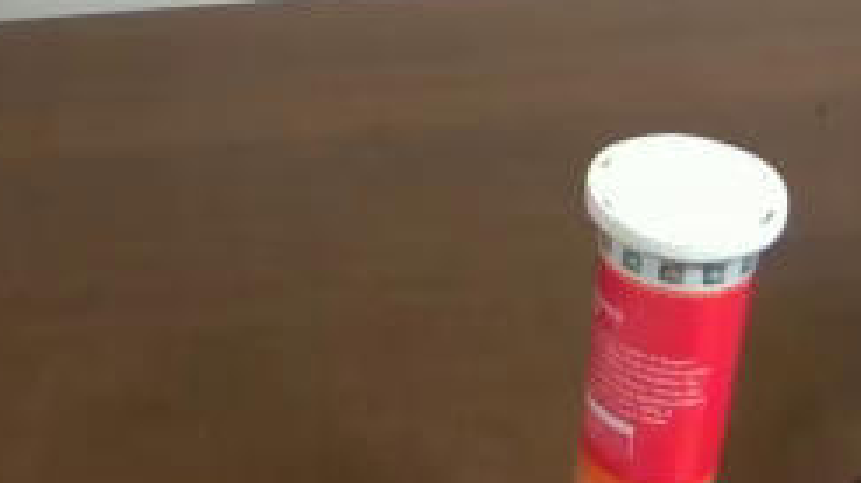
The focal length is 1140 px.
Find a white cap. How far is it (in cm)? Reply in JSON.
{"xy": [684, 194], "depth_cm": 20.0}
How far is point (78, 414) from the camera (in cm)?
35.5
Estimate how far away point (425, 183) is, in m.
0.459
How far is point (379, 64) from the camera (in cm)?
55.5
